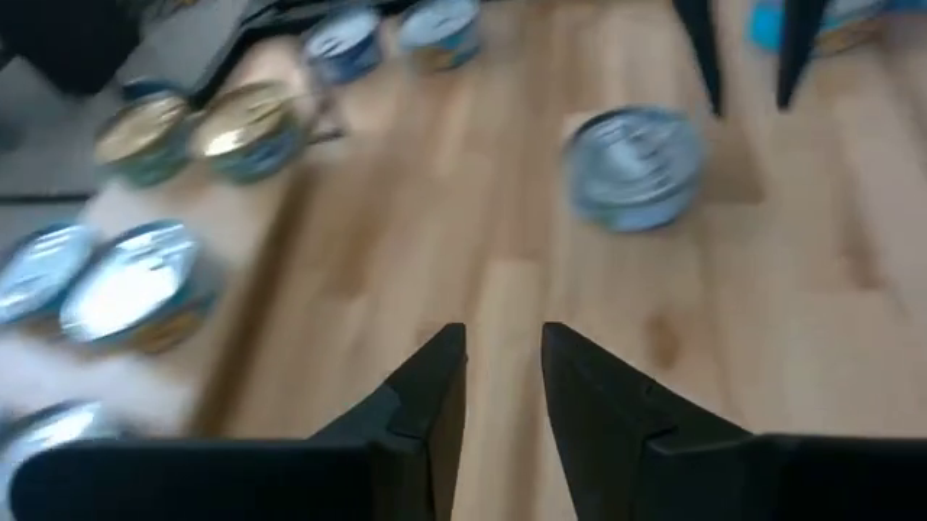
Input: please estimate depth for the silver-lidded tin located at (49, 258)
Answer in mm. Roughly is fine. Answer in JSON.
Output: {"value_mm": 319}
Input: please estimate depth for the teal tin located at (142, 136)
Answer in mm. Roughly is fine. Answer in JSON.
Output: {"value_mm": 379}
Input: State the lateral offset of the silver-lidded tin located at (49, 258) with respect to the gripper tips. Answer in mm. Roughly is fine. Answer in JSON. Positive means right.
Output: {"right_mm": -298}
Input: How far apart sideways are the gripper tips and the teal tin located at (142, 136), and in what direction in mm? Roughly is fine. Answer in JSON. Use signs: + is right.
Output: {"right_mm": -276}
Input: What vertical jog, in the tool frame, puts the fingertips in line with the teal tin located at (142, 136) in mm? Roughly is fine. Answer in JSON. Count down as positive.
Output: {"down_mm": -25}
